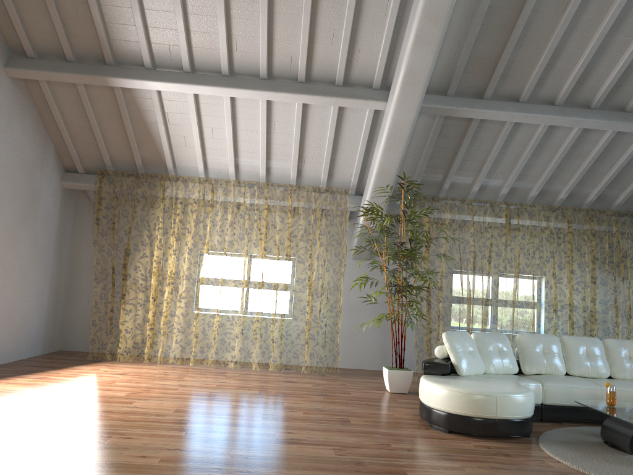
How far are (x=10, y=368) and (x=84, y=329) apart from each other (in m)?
2.03

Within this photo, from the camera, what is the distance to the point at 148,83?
603cm

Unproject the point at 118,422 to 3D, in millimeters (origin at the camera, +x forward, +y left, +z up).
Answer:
(4034, 1458, -1362)

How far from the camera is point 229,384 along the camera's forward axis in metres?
6.07

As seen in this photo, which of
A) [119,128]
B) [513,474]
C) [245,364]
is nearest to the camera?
[513,474]

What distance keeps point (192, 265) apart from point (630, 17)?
1249 centimetres

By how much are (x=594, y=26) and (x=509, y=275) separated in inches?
311

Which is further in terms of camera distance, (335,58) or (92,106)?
(92,106)

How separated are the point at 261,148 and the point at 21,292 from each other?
11.4 ft

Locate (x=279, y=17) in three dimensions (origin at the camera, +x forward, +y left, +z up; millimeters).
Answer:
(5583, 381, 2238)

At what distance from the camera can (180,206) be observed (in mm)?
16095

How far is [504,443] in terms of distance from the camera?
4.23 m

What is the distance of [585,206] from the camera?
797 centimetres

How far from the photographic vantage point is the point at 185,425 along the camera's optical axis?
4.10m

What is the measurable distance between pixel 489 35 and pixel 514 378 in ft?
11.4

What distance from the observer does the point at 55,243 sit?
762cm

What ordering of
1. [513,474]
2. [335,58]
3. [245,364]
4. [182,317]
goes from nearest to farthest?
[513,474] < [335,58] < [245,364] < [182,317]

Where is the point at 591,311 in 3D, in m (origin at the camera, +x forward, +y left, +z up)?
(15.16, -7.60, -2.04)

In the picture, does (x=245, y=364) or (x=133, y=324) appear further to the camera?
(x=133, y=324)

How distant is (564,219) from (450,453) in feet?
33.2

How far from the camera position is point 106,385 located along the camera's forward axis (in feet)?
18.0

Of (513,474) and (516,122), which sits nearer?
(513,474)

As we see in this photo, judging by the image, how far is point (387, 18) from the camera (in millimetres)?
5506
